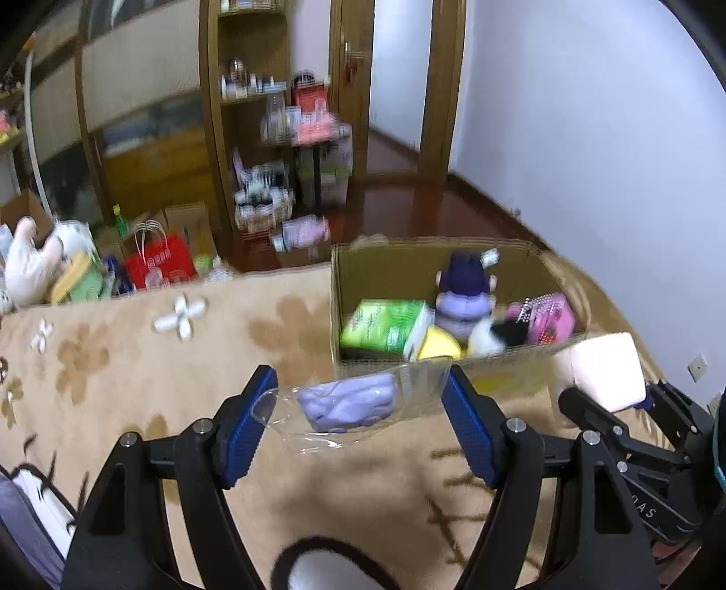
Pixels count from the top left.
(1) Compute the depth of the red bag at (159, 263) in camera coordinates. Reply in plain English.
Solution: Depth: 743 mm.
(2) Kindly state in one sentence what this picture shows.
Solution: The picture shows a gripper holding a transparent package in front of an open box of colourful items on a patterned beige cover in a furnished room.
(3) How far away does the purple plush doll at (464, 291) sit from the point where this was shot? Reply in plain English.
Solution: The purple plush doll at (464, 291) sits about 287 mm away.
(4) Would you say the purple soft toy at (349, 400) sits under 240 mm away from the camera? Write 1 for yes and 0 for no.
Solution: 1
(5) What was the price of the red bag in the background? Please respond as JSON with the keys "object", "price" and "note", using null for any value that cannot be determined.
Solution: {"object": "red bag", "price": null, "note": "The price cannot be determined from the photo."}
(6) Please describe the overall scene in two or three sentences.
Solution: A black gripper with blue inner pads holds a clear package containing a purple item above a beige surface with a floral pattern. Behind it stands an open box containing a green package and several colourful items, including purple and pink ones. In the background there are shelves, a doorway, a red bag and various household items, with a pale wall on the right.
